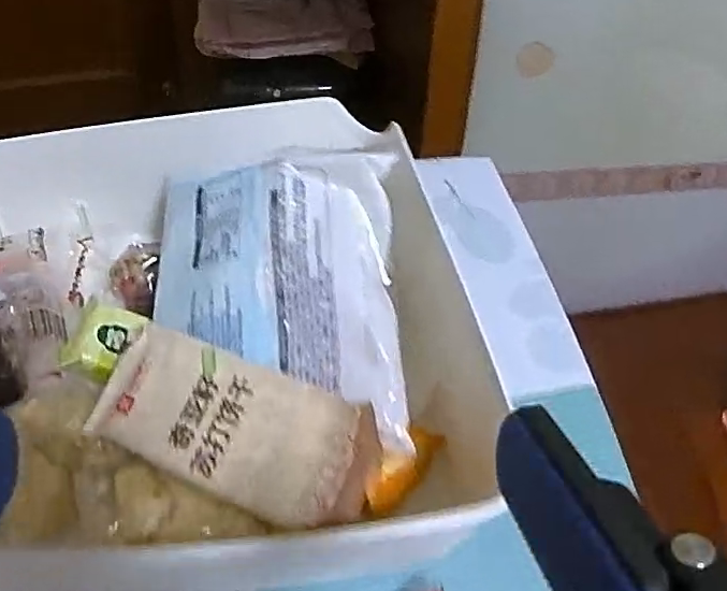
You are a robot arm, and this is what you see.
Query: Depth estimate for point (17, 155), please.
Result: 13.1 inches
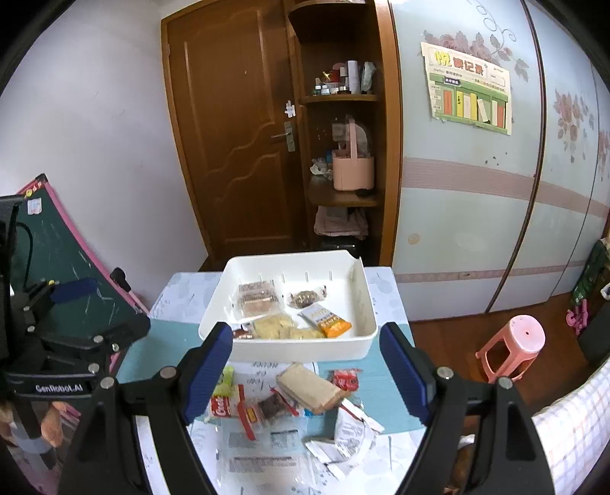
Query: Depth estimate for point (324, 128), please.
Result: 47.2 inches
